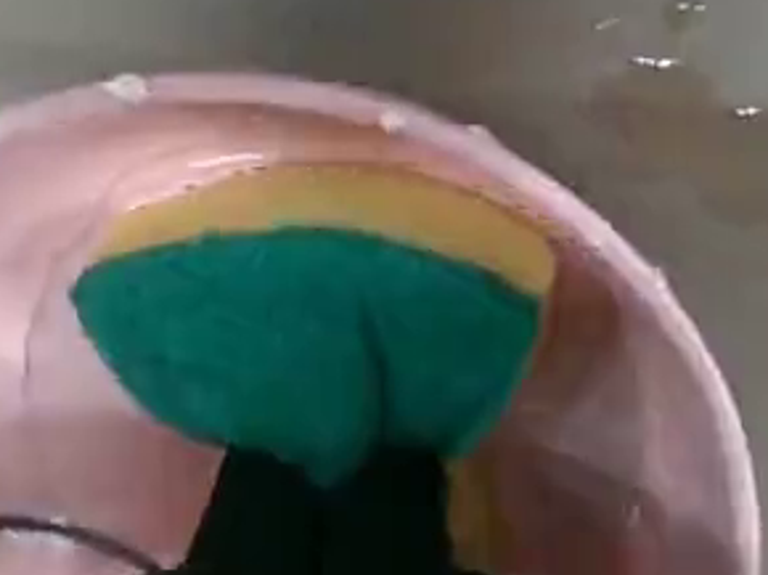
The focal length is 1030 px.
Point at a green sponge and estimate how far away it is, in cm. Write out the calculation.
Location: (297, 329)
Endpoints: (257, 448), (357, 169)
Apparent span = √((357 - 257)² + (448 - 169)²) = 296 px
Physical span ≈ 4.0 cm
Depth = focal length · physical span / apparent span = 1030 · 4.0 / 296 = 13.9 cm
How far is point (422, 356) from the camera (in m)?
0.139
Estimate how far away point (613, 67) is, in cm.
16.9
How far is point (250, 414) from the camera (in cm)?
13.7
